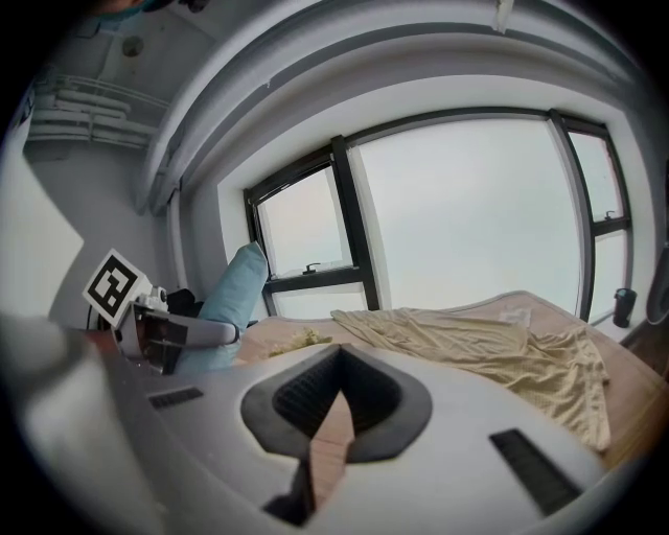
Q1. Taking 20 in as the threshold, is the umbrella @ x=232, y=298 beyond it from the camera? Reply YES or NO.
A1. NO

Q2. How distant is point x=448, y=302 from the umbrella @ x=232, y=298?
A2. About 107.6 cm

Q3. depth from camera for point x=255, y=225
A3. About 126.3 cm

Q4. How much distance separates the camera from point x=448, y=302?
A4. About 84.5 cm

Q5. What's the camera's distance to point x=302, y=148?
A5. About 93.4 cm

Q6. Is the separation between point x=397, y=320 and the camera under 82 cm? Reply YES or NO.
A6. YES

